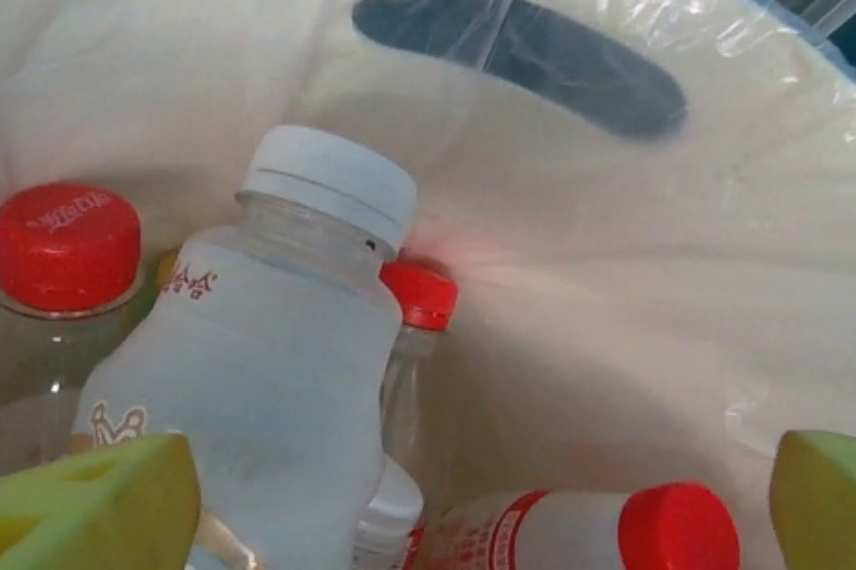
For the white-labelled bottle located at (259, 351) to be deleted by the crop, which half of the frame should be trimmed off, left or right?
left
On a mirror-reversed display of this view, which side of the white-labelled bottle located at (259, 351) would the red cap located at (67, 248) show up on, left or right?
right
